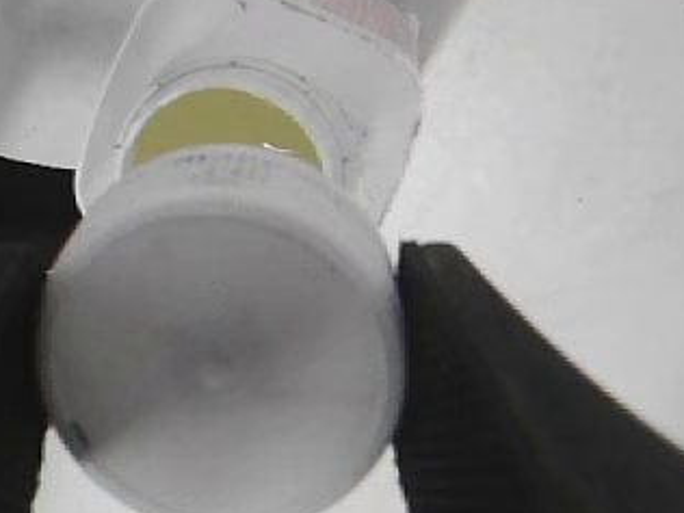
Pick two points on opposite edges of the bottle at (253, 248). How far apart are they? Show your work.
True size: about 3.3 cm
Edge pixels: (73, 237), (388, 257)
Apparent size = sqrt((388 - 73)^2 + (257 - 237)^2) = 316 px
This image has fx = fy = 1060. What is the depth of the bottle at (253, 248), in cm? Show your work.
Distance = focal length * true size / apparent size = 1060 * 3.3 / 316 = 11.1 cm
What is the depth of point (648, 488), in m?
0.073
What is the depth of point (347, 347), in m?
0.108
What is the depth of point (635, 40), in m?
0.268
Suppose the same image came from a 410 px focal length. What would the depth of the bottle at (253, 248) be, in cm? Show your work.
Distance = focal length * true size / apparent size = 410 * 3.3 / 316 = 4.3 cm
